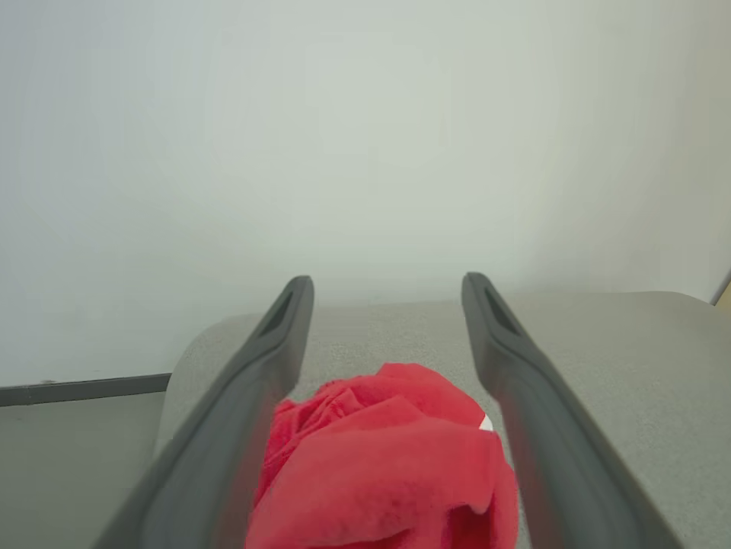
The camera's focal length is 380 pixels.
I'd like the distance from the camera to the surface at (722,266). Answer in centimetres. It's about 106.1 centimetres away.
Depth estimate for the surface at (82,438), please. Answer in centimetres. Somewhere near 62.6 centimetres.
What's the z-distance of the surface at (709,401) from the camera in centimetres? Around 44.2 centimetres.
From the camera, how far is the surface at (564,254) in centimetres? The surface at (564,254) sits about 88.6 centimetres away.
Does the surface at (516,29) appear closer to the camera than the surface at (119,400) in this picture? Answer yes or no. Yes.
How far into the scene is the surface at (317,243), counting from the camera in centimetres? Depth: 71.2 centimetres.
How far off is the surface at (317,243) from the surface at (119,400) in centimetres? Looks like 47.8 centimetres.
How far does the surface at (516,29) sit from the surface at (564,254) in centimetres? Around 50.8 centimetres.
